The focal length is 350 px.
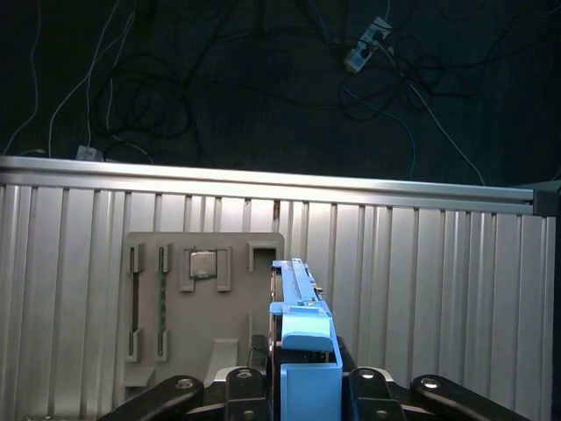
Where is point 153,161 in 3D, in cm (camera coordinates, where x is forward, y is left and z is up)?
(128.5, 47.0, 19.9)

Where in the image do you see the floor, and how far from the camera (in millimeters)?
(218, 69), 1303 millimeters

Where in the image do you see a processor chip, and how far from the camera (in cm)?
(202, 263), 44.8 cm

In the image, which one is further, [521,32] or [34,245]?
[521,32]

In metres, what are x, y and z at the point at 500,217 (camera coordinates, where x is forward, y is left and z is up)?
(0.504, -0.323, -0.004)

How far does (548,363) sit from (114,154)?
1.343 metres

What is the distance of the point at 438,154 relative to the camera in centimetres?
136.5

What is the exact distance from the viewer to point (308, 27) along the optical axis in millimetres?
1322

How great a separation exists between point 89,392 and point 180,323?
0.149m

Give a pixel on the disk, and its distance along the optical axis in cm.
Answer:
(295, 293), 15.4 cm

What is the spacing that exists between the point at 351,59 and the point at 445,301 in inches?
43.86

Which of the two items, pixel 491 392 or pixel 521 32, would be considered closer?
pixel 491 392

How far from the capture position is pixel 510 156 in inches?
54.46

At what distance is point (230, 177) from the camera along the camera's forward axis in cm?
47.1

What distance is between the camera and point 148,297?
44.8cm

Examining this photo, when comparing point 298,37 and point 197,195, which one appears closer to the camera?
point 197,195

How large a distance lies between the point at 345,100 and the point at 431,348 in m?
1.061

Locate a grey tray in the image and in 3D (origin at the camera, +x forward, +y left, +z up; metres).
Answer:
[231,324], at (0.456, 0.064, -0.144)

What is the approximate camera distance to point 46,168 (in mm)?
451

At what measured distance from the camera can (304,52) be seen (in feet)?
4.343

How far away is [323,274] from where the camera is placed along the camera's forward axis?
47.9cm

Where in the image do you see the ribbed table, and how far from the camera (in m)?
[438, 289], 0.493 m
